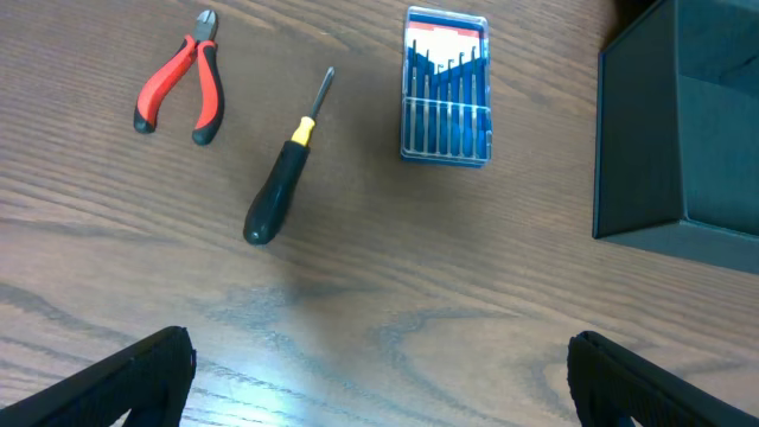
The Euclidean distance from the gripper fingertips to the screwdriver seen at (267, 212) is 0.18 m.
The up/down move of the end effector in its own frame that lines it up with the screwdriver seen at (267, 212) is 0.04 m down.
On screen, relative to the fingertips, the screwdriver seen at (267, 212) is higher.
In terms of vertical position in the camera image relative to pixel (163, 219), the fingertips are further down.
